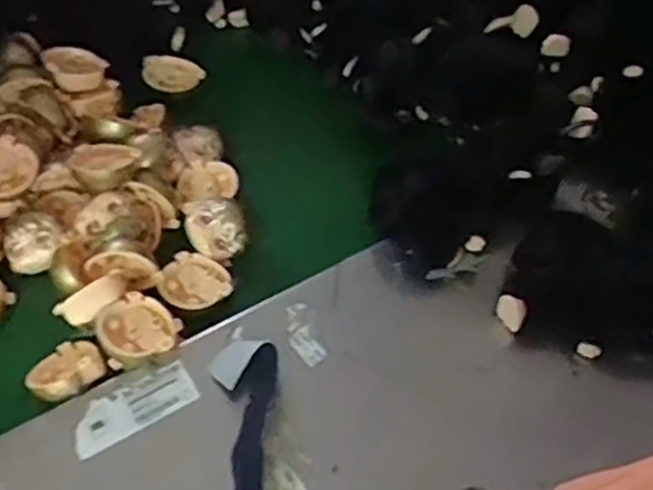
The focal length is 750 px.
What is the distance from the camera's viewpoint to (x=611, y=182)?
1.828 feet

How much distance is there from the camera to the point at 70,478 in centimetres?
43.6

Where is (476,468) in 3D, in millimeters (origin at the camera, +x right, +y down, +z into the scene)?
(88, 132, 448)

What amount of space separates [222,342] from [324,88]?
0.807ft

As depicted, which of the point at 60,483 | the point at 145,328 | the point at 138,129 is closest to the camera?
the point at 60,483

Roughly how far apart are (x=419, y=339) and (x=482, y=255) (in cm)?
7.4

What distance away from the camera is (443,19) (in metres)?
0.608

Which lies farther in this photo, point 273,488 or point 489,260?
point 489,260

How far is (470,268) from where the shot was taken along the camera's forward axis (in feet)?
1.718

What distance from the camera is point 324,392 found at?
0.470 m

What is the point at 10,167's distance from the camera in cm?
53.8

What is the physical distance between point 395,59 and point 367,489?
0.328 m

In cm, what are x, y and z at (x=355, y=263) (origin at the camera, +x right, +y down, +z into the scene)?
(2.0, 1.3, 53.3)

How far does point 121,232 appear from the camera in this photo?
20.79 inches

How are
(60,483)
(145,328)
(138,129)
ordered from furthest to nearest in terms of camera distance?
1. (138,129)
2. (145,328)
3. (60,483)

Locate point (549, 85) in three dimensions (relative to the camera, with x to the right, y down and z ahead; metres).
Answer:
(0.175, -0.125, 0.599)

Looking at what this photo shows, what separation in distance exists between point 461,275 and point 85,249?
268 mm

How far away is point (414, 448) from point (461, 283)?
0.422 ft

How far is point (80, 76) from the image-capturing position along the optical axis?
61.1cm

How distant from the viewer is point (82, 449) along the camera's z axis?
44.5cm

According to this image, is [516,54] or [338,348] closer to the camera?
[338,348]

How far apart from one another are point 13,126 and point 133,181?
0.116 m
